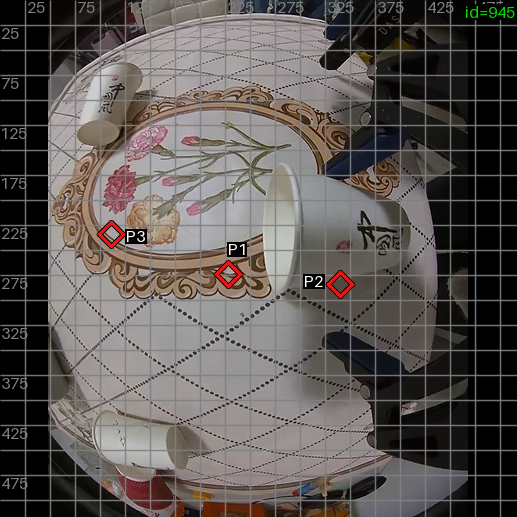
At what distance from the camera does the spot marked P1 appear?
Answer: roughly 168 millimeters
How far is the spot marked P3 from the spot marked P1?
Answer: roughly 132 millimeters
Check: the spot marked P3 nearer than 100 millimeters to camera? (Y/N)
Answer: N
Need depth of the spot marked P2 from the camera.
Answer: roughly 174 millimeters
